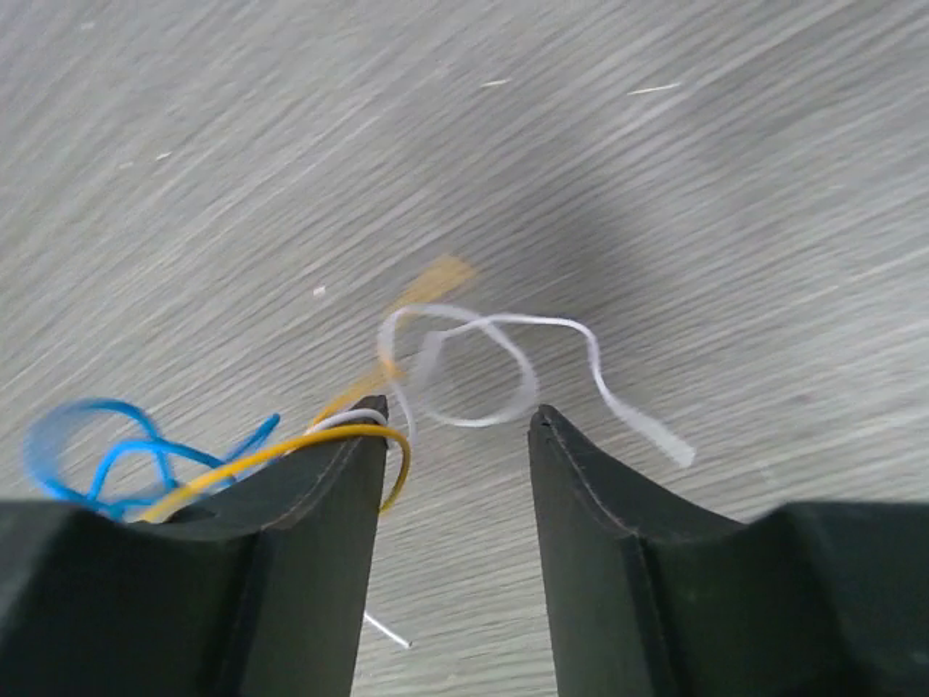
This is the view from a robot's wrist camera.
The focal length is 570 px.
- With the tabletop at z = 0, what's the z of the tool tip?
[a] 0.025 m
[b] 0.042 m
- b
